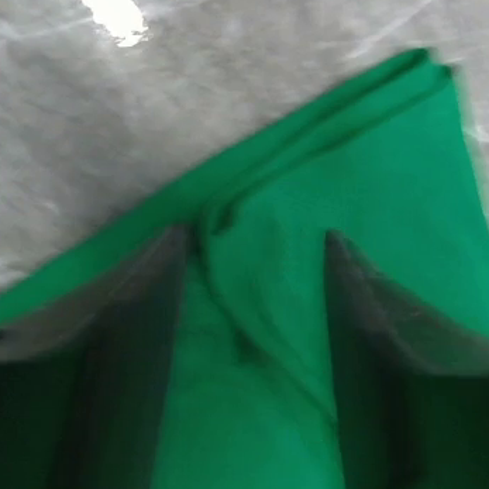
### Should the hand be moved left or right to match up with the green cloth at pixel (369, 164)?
It's right for the green cloth at pixel (369, 164).

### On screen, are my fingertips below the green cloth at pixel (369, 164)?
Yes.

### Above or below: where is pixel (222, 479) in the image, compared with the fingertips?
Pixel (222, 479) appears below the fingertips in the image.

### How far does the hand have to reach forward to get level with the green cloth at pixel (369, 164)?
The green cloth at pixel (369, 164) is 1.9 inches ahead.

